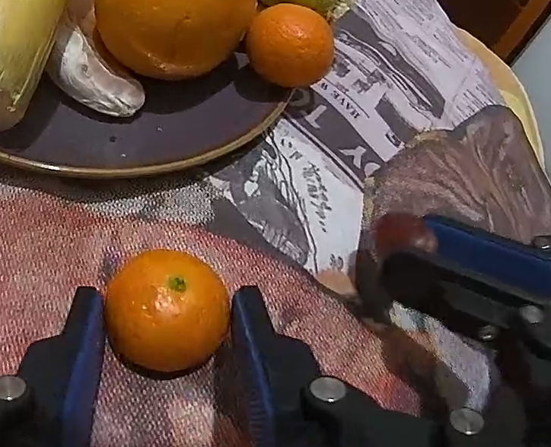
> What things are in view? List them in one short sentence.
There are orange fruits, a dark plate with other produce on it, a cloth printed like newspaper, and parts of a black and blue gripper.
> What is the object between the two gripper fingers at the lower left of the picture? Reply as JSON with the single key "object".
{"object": "small orange"}
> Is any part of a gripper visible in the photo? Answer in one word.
Yes
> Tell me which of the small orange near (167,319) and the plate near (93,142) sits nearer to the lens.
the small orange
